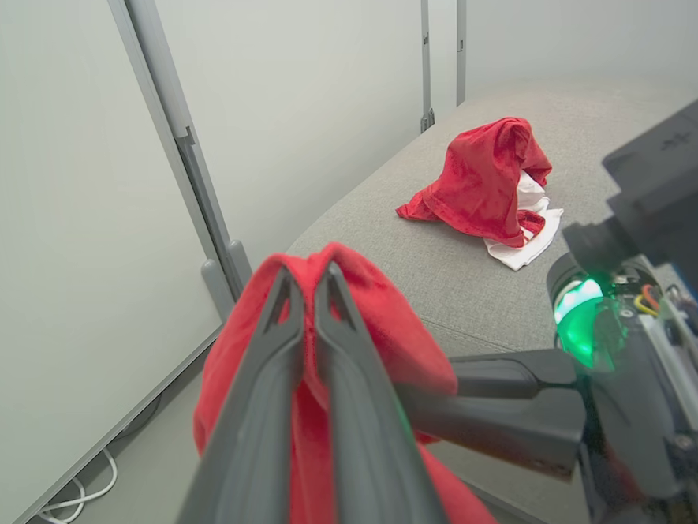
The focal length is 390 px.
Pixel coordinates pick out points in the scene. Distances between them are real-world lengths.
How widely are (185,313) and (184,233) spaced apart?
166mm

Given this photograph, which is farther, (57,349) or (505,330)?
(57,349)

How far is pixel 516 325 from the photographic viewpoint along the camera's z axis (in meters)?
0.40

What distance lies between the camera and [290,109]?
90.0 cm

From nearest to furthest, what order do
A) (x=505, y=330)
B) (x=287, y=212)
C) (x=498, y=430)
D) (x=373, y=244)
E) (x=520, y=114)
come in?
(x=498, y=430), (x=505, y=330), (x=373, y=244), (x=520, y=114), (x=287, y=212)

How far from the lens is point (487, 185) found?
1.437 ft

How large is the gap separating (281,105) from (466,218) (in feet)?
1.91

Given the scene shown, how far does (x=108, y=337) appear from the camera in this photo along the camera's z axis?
63.3 cm

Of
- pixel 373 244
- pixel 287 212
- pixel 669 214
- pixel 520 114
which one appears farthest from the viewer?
pixel 287 212

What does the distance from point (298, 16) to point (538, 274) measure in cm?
77.6

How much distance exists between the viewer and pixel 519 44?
3.954 feet

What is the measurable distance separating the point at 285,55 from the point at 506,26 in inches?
30.39

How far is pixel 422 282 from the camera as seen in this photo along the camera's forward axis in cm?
46.0

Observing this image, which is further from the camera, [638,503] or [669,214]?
[638,503]

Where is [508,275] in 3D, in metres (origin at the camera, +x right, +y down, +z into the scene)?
(0.175, 0.015, 0.435)

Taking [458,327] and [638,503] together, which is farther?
[458,327]

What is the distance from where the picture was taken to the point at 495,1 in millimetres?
1168

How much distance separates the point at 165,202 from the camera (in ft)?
2.22

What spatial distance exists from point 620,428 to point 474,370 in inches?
1.75

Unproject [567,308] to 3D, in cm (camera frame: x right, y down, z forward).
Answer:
(8.7, 1.8, 16.0)

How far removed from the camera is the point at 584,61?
1.12 m

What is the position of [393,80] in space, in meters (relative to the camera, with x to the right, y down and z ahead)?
(0.154, -0.613, 1.286)

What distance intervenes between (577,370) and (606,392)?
14 mm
